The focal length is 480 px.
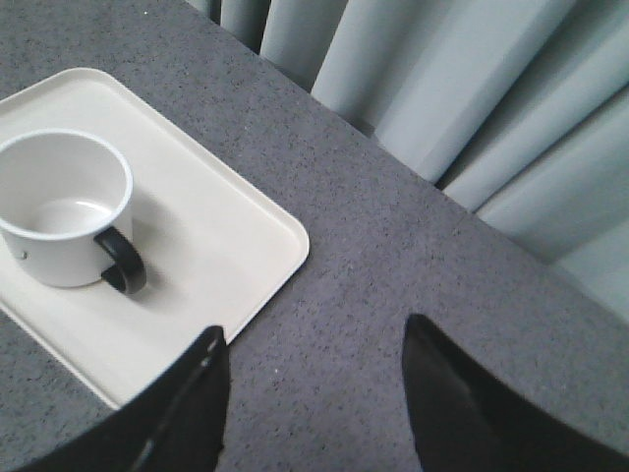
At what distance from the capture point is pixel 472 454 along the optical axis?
0.07 meters

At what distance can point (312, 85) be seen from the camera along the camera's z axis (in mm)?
592

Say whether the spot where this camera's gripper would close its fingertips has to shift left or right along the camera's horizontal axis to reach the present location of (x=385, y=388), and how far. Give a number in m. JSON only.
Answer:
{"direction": "right", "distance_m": 0.059}

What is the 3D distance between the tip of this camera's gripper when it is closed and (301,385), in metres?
0.29

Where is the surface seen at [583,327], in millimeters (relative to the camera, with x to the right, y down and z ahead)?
(278, 105, 499)

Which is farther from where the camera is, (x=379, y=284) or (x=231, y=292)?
(x=379, y=284)

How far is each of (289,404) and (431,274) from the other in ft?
0.64

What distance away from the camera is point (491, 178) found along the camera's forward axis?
50.4 centimetres

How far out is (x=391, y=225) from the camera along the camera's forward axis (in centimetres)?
50.3

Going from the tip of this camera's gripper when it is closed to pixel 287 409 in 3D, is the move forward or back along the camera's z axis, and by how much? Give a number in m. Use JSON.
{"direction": "forward", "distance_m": 0.258}

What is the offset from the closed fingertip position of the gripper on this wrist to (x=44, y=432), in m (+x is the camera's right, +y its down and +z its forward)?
(-0.180, 0.106, 0.207)

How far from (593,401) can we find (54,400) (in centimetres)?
45.6

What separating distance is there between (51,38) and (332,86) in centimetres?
30.1

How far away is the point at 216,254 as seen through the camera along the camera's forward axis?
1.399ft

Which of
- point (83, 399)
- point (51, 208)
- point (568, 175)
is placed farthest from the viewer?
point (568, 175)

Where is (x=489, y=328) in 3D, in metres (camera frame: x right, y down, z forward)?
(0.171, 0.100, 0.466)

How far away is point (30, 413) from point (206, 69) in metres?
0.38

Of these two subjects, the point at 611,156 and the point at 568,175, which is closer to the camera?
the point at 611,156

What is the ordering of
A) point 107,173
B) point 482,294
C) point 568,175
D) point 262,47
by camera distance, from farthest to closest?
1. point 262,47
2. point 482,294
3. point 568,175
4. point 107,173

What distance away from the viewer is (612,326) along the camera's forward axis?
511 mm

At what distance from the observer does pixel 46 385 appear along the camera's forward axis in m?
0.34

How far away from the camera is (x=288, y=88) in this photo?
0.57 metres

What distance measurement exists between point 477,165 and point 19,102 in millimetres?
448

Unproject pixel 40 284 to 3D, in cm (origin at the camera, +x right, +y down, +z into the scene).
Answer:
(-20.7, 4.6, 37.3)

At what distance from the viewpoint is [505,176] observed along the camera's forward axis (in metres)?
0.49

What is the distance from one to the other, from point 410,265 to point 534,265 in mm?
150
